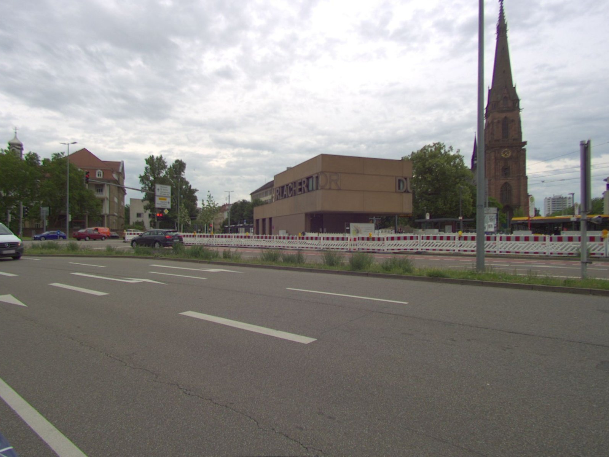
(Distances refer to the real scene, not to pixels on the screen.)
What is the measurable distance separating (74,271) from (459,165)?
81.2m

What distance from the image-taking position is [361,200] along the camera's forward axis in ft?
109

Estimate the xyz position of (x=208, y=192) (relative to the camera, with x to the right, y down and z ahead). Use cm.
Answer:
(-1109, -396, 4293)

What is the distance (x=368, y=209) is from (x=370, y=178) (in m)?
2.59

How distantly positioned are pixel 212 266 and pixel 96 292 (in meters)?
6.24

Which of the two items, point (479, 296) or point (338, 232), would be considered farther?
point (338, 232)

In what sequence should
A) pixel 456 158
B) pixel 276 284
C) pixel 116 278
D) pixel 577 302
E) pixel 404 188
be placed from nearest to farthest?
pixel 577 302 → pixel 276 284 → pixel 116 278 → pixel 404 188 → pixel 456 158

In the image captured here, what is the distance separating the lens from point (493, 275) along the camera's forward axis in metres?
10.5

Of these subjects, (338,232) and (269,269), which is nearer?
(269,269)

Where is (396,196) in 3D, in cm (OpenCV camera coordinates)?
(814, -278, 3461)

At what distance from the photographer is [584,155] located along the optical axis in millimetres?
9453

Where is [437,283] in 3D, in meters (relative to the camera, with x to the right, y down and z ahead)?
(3.32, 1.34, 9.80)

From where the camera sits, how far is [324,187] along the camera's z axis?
3193 centimetres

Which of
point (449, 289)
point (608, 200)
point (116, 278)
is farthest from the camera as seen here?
point (608, 200)

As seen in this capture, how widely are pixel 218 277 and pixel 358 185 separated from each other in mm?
23277

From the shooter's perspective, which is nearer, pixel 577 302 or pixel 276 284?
pixel 577 302

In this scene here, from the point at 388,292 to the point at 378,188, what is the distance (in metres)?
26.2

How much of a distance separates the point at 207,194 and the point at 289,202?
10752 millimetres

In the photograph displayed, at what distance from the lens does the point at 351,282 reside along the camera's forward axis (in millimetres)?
10348

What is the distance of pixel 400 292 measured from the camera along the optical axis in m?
8.67

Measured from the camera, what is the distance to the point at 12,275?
39.4 ft

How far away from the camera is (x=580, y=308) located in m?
6.80

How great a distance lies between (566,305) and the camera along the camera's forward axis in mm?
7084
